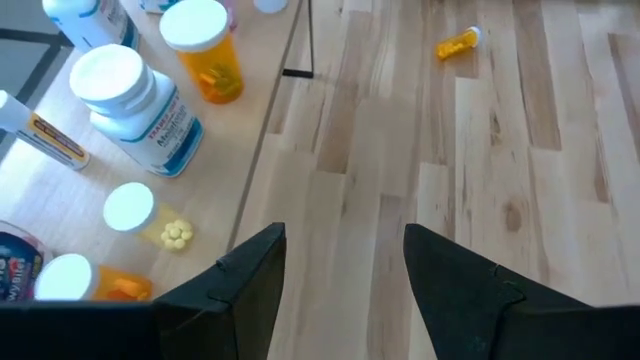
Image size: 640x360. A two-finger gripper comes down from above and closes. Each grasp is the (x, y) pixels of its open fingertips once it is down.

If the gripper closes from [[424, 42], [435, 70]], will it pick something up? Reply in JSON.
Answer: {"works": false, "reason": "misses"}

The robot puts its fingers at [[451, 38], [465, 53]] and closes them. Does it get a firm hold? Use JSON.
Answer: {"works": true}

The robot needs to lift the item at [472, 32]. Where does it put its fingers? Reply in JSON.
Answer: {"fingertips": [[439, 38], [477, 55]]}

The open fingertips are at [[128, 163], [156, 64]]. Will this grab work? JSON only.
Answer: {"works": true}

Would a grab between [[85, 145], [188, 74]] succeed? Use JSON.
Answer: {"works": true}

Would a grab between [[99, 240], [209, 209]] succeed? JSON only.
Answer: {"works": false, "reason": "blocked"}

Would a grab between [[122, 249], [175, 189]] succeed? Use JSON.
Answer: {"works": true}

